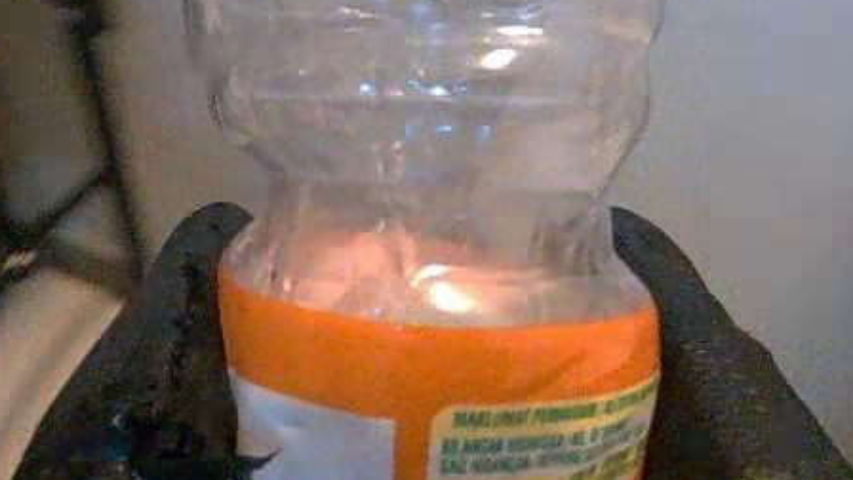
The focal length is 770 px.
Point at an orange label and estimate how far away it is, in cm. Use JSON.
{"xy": [461, 452], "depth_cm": 5.8}
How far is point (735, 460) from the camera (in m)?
0.058
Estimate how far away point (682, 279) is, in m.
0.074
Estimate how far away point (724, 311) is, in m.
0.072
